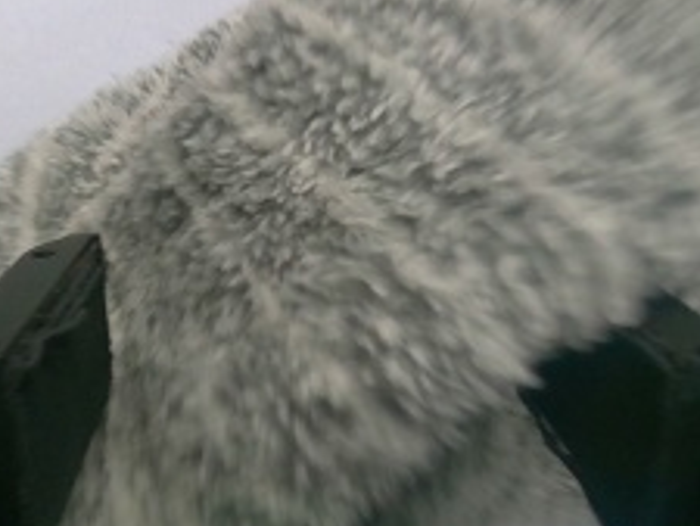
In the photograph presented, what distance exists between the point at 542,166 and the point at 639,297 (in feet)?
0.061

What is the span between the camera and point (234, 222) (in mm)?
88

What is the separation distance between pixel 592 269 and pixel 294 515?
0.144 ft

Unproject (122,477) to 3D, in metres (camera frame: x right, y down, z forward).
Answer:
(-0.031, 0.030, 0.088)

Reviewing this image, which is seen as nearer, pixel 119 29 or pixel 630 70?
pixel 630 70

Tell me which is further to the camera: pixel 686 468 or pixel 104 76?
pixel 104 76

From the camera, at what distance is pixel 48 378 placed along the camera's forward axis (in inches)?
2.89

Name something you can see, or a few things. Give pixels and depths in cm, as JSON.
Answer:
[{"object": "grey plush toy", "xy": [390, 275], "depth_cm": 7.9}]

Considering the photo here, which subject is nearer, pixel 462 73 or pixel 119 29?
pixel 462 73

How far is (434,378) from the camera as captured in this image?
0.250 feet

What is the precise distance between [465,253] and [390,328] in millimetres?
12

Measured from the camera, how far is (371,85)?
3.38 inches

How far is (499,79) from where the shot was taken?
8.4 centimetres

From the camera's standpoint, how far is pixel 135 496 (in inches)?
3.42

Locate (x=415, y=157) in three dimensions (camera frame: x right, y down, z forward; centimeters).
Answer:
(0.7, -1.3, 8.2)

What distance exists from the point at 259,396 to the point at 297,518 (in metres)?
0.015

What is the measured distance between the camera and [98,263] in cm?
9.1

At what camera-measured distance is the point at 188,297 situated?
8.9 centimetres
